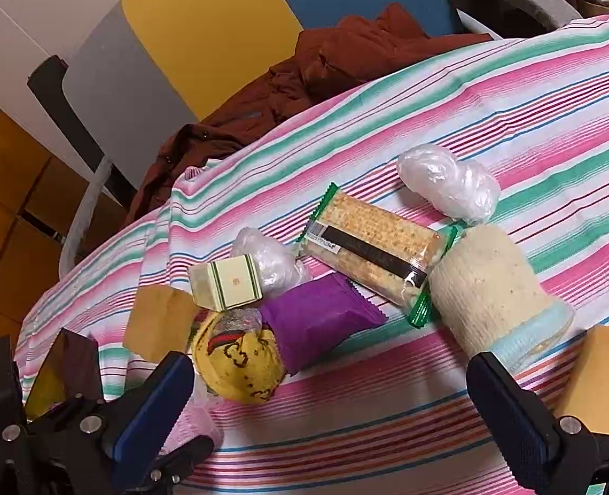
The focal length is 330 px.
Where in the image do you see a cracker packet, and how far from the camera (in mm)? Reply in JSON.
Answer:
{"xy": [373, 245], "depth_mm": 205}

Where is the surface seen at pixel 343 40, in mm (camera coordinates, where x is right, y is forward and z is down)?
(40, 326, -240)

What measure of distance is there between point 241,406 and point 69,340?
27.1cm

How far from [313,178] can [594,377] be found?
0.848 ft

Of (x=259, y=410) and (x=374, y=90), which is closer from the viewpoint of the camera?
(x=259, y=410)

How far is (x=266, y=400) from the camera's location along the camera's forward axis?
0.20m

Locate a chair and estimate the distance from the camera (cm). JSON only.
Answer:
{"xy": [234, 6], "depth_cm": 62.9}

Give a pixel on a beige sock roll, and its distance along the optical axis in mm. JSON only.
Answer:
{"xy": [491, 304], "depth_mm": 129}

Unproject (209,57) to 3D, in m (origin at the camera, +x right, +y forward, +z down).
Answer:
(-0.254, 0.725, -0.490)

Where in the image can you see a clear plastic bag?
(448,182)

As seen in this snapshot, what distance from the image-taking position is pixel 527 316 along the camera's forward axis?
119 mm

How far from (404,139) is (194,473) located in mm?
318

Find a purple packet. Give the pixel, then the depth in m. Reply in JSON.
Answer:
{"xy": [319, 315], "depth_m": 0.186}

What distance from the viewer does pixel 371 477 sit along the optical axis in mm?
148

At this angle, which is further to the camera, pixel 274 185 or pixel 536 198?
pixel 274 185

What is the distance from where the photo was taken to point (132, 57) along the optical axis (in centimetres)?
72.0

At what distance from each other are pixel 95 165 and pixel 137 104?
16.44 inches

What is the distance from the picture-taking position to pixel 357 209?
8.84 inches

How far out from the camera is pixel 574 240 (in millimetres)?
150

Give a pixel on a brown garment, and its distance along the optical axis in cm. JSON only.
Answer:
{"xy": [331, 63], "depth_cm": 33.8}

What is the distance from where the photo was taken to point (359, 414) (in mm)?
172

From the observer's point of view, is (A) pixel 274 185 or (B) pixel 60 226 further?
(B) pixel 60 226

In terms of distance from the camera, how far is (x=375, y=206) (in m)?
0.22
